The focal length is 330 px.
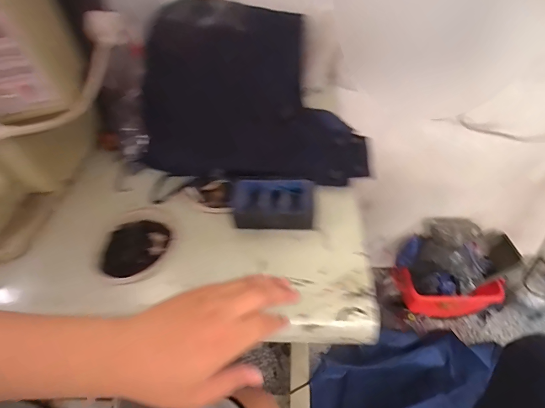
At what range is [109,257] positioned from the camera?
1.288 ft

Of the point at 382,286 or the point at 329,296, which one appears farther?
the point at 382,286

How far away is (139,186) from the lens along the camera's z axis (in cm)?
44.8

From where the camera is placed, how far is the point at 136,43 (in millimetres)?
471

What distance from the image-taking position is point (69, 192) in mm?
444

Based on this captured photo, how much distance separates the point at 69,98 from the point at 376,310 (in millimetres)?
394

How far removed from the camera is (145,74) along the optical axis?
1.554 ft

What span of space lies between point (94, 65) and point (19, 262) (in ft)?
0.839

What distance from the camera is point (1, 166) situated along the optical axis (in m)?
0.398

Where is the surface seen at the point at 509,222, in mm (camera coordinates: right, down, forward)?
(662, 52, 931)

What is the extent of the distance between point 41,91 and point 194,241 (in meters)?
0.223

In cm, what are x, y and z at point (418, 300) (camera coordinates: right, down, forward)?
(41.6, 27.6, 95.1)

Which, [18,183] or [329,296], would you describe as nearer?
[329,296]

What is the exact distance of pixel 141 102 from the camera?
47.6 centimetres

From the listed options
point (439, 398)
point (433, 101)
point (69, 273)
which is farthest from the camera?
point (439, 398)

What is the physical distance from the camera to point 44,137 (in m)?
0.415

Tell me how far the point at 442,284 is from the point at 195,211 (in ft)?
2.649

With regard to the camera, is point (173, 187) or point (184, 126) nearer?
point (173, 187)

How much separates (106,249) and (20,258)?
0.327 ft

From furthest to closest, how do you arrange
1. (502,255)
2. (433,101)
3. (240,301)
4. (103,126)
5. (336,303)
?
(502,255)
(433,101)
(103,126)
(336,303)
(240,301)

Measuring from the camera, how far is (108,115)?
1.526 feet

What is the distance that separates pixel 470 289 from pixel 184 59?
92.0 centimetres

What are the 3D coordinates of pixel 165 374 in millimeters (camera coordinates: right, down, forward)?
(-72, 115, 224)
